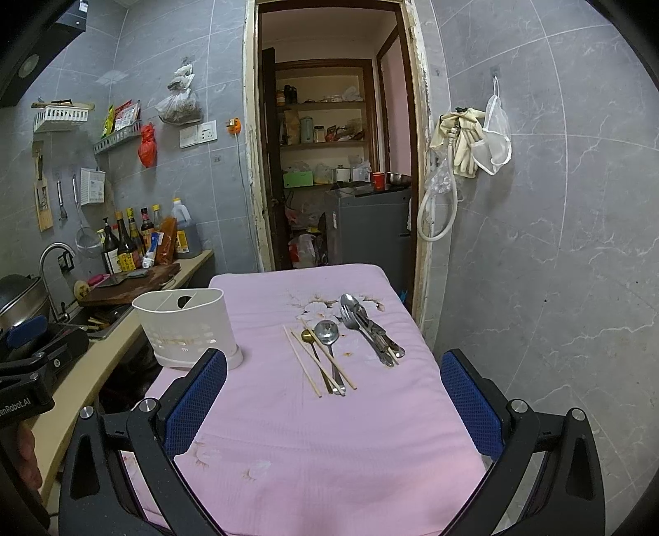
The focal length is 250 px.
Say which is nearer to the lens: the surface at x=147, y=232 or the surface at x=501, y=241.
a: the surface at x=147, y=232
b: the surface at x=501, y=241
b
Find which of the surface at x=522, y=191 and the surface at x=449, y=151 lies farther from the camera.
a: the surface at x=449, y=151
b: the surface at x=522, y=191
a
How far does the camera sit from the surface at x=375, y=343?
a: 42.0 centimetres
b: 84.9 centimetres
a
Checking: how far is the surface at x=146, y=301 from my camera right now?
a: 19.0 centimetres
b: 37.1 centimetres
b
